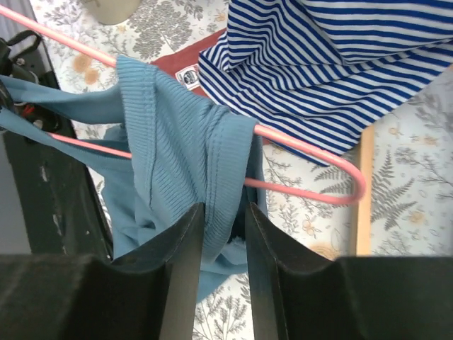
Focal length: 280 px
Input: What's the approach-axis offset to the floral cloth at (413, 178) from the fingertips?
Output: around 126 mm
Input: Is the floral cloth at (413, 178) on the left or right of the gripper as seen in the photo?
Output: right
